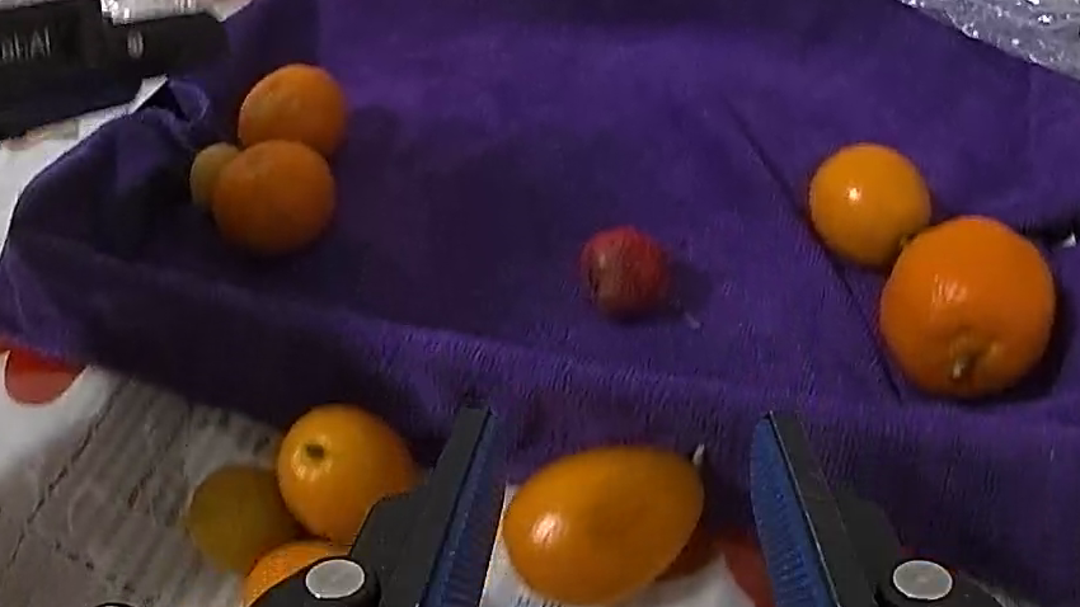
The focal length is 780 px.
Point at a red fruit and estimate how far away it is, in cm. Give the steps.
Location: (623, 271)
Edges: (612, 229), (643, 315)
Apparent size = √((643 − 612)² + (315 − 229)²) = 91 px
Physical size ≈ 2.3 cm
Distance = focal length × physical size ÷ apparent size = 780 × 2.3 ÷ 91 = 19.7 cm
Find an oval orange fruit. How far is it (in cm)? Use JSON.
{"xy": [604, 521], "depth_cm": 14.2}
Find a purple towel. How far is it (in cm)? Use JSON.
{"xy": [563, 80], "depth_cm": 30.0}
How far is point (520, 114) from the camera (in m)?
0.28
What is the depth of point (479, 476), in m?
0.10
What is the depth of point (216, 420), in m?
0.20
